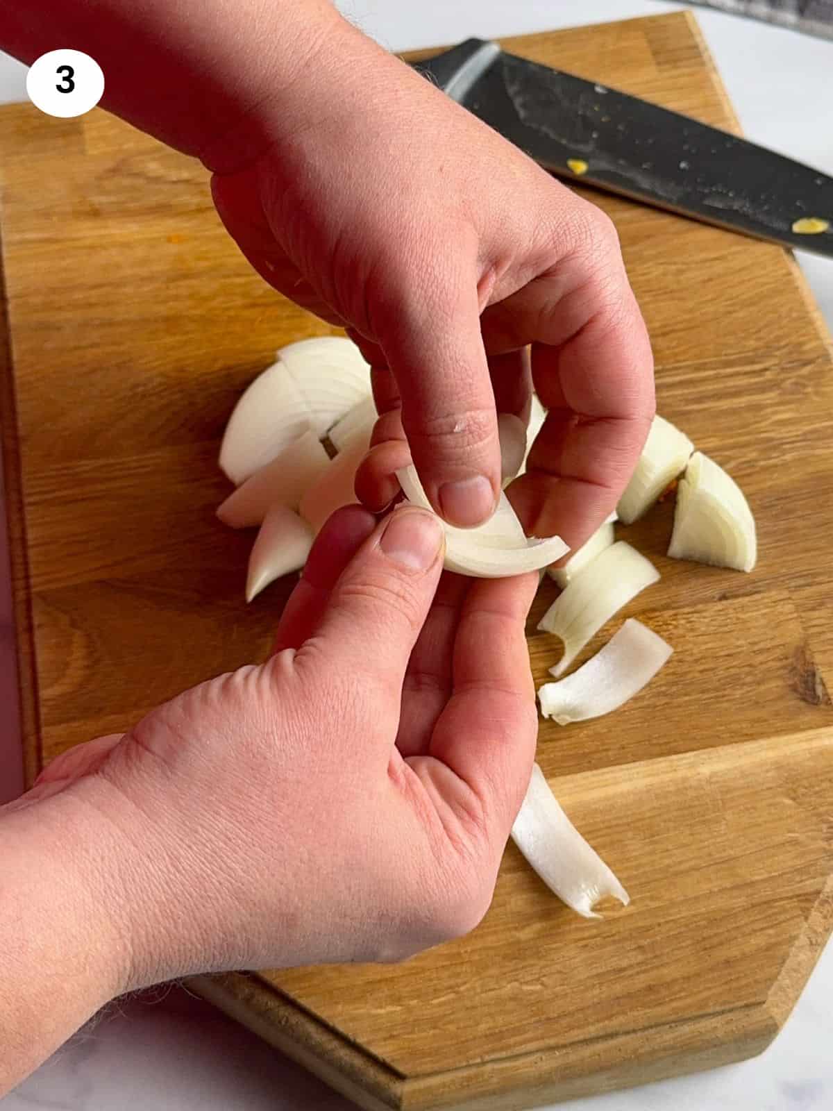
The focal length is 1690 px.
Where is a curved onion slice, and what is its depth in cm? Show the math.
Position in the image: (488, 540)
Endpoints: (399, 482), (545, 564)
Span in the image = √((545 - 399)² + (564 - 482)²) = 167 px
True span ≈ 4.4 cm
Depth = focal length · true span / span in the image = 1690 · 4.4 / 167 = 44.5 cm
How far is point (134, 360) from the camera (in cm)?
51.8
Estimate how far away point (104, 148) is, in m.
0.554
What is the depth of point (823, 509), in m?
0.496
